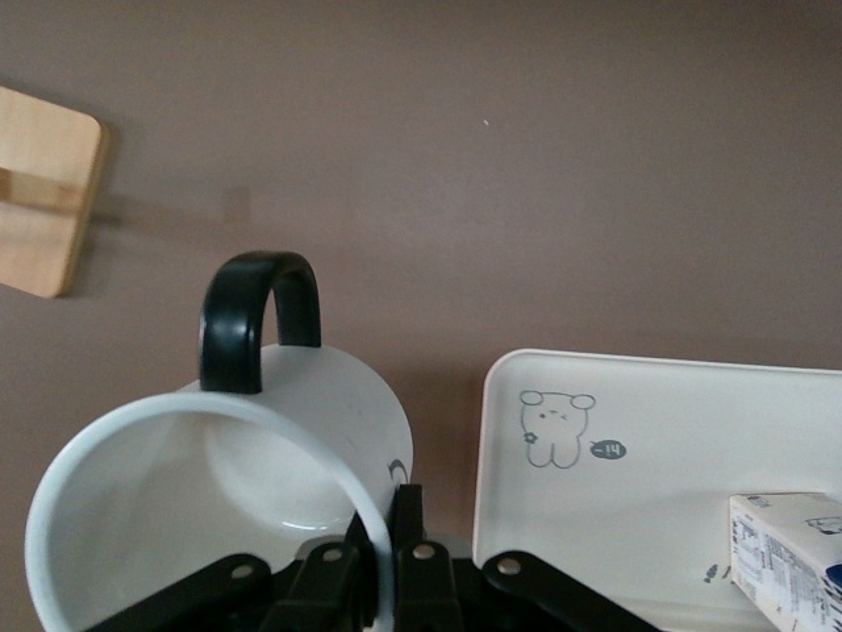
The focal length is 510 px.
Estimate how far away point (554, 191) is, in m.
0.400
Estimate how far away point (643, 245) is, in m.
0.396
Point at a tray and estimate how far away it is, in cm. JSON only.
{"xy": [615, 490], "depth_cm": 40.9}
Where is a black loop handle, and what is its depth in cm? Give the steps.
Pixel: (246, 277)
Opposite edges: (260, 252), (260, 391)
Size in pixels = 391 − 252 = 139 px
Actual size ≈ 3.7 cm
Distance = focal length × actual size / size in pixels = 510 × 3.7 / 139 = 13.6 cm
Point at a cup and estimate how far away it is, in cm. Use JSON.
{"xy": [258, 460], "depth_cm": 19.1}
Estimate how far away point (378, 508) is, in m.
0.123
